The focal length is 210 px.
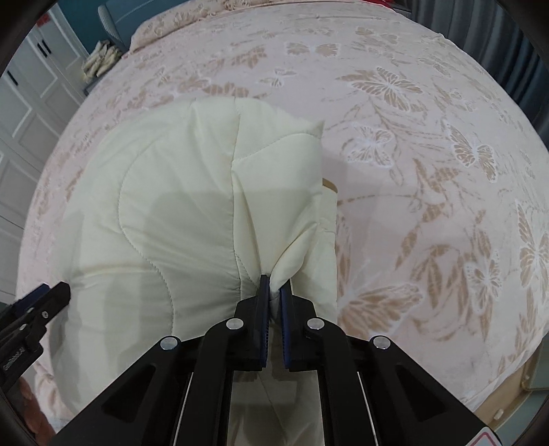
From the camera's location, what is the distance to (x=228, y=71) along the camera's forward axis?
31.8 cm

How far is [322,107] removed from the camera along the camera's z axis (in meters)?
0.238

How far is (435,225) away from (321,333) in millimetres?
169

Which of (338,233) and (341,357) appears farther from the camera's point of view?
(338,233)

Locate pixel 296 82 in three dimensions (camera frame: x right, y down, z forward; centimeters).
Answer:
(3.2, -22.7, 26.8)

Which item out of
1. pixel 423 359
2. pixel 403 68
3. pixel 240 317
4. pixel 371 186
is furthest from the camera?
pixel 403 68

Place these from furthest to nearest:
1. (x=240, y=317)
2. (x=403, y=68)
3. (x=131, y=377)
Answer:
(x=403, y=68), (x=240, y=317), (x=131, y=377)

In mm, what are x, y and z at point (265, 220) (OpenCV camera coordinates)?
(-6, -6, 125)

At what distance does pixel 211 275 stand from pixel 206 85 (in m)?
0.354

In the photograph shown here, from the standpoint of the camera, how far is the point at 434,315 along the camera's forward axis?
0.438 feet

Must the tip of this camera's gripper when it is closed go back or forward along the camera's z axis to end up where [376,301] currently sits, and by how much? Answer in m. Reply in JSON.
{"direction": "forward", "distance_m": 0.021}

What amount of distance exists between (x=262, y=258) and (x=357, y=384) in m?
0.089

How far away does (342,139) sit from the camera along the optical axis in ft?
0.702

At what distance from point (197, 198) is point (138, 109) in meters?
0.399

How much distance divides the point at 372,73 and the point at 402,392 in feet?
1.342

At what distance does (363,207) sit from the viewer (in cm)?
18.2

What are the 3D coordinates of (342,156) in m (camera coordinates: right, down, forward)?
(0.069, -0.077, 0.206)

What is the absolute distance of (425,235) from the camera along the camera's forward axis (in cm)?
16.1

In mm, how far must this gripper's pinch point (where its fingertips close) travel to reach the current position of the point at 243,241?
37

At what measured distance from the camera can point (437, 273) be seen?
0.480ft

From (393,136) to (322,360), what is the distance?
247 mm

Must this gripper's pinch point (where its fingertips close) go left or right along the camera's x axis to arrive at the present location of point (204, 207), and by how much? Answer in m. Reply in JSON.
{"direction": "left", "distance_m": 0.049}

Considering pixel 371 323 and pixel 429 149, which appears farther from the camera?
pixel 429 149

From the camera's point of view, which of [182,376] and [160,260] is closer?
[182,376]

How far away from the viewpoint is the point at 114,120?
1.167 feet

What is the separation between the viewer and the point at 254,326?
79 millimetres

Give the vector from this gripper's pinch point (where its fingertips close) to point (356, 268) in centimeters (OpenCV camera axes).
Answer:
(6.5, -0.6, 3.4)
